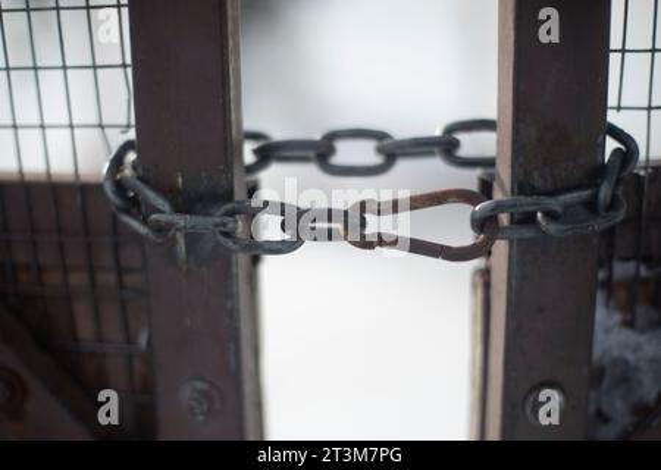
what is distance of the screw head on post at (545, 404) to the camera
Maybe 79.2 cm.

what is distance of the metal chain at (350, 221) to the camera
Maybe 72.4 cm.

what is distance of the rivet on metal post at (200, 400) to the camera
Maybe 80.4 cm.

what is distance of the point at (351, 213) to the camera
Maybe 72.5 cm.

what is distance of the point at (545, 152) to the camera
Maybe 75.5 cm.

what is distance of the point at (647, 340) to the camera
Maybe 84.7 cm.

